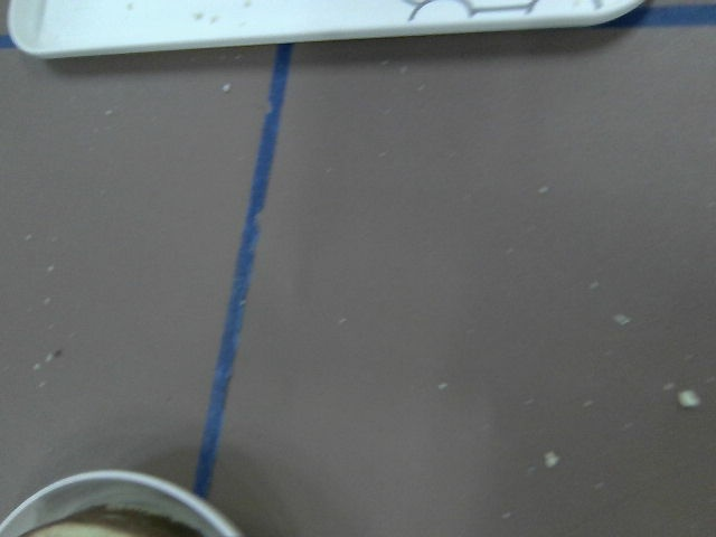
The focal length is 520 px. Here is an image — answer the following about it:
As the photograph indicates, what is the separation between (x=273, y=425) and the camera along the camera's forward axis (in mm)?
256

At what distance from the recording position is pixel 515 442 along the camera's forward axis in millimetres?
222

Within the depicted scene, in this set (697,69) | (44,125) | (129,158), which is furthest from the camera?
(44,125)

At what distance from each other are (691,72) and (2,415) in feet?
1.327

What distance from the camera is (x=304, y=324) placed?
0.847 ft

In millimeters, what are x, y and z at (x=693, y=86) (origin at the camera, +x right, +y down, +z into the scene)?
(141, -76, 218)

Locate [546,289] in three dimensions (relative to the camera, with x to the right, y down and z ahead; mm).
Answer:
(82, 10, 226)

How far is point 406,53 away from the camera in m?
0.261

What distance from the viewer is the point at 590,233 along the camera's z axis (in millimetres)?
224

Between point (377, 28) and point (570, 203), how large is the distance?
13.0cm

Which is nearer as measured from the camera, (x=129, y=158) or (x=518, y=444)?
(x=518, y=444)

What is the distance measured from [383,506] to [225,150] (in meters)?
0.200

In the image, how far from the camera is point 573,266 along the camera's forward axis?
0.224 m

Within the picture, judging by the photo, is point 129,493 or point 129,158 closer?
point 129,493

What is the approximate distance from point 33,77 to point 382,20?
0.788 ft

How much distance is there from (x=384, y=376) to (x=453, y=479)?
5.4cm

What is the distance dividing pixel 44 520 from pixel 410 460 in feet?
0.605

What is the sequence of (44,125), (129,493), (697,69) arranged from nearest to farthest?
(697,69)
(129,493)
(44,125)

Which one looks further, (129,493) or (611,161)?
(129,493)

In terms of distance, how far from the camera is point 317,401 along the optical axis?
25.1 centimetres

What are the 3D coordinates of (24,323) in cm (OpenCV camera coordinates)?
(-20.4, 3.5, 31.4)

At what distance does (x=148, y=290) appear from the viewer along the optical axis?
29.0 centimetres

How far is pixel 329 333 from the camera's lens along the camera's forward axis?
0.833 feet
